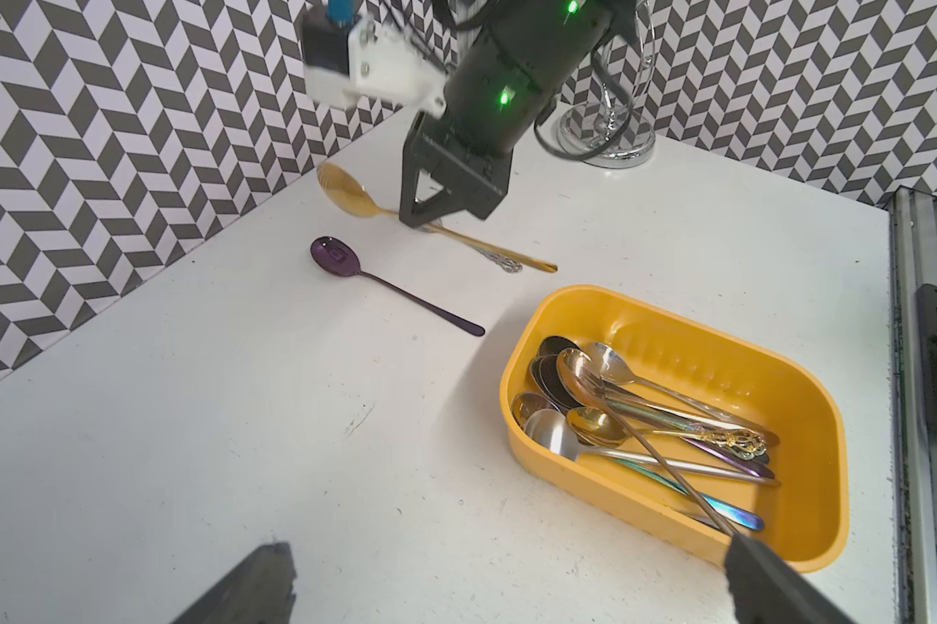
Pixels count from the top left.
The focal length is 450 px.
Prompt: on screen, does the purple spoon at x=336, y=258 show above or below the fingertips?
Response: above

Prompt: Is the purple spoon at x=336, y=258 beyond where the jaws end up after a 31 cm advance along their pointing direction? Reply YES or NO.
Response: YES

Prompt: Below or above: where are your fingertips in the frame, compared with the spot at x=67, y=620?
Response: above

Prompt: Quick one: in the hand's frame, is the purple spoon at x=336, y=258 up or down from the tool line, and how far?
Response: down by 11.0 cm

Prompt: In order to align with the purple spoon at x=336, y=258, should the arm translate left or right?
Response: left

